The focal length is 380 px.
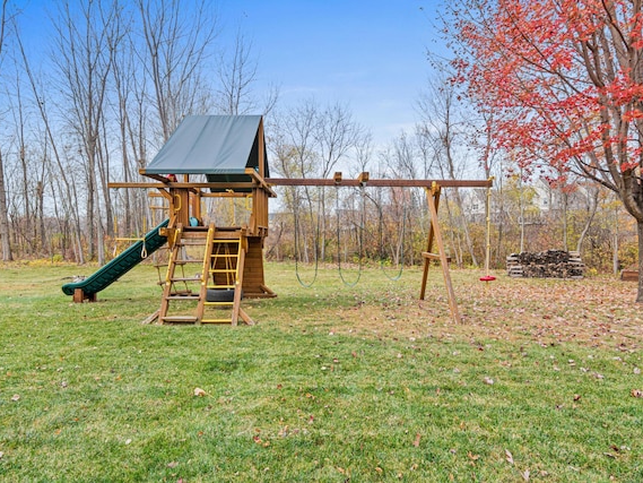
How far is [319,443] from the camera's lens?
2.43m

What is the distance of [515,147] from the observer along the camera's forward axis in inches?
304

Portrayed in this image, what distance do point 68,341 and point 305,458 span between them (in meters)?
3.83

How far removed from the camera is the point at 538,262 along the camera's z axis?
490 inches

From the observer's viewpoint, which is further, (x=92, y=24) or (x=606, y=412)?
(x=92, y=24)

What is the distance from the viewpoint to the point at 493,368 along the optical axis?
12.4 ft

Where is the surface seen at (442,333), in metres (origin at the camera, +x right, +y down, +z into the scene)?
(1.61, 1.22, 5.15)

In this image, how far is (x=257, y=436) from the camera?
250 cm

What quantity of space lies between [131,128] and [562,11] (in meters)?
16.2

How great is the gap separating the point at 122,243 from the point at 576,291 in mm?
18395

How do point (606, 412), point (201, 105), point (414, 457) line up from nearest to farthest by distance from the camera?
point (414, 457) < point (606, 412) < point (201, 105)

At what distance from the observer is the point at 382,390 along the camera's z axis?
10.6 feet

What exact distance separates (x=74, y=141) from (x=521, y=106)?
19.7 meters

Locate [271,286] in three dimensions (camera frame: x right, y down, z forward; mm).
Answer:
(-1327, 1198, 10128)

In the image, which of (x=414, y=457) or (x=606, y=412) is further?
(x=606, y=412)

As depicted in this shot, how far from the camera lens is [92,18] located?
49.3 feet

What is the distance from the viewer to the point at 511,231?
19048mm

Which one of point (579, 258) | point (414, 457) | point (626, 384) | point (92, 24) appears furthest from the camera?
point (92, 24)

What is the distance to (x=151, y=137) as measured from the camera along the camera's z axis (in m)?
17.7

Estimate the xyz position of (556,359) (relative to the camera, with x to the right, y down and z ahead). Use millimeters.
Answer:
(2431, 1217, 4026)

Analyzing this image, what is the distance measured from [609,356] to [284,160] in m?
16.6

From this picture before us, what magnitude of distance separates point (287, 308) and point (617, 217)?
15677mm

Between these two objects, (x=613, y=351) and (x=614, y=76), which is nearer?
(x=613, y=351)
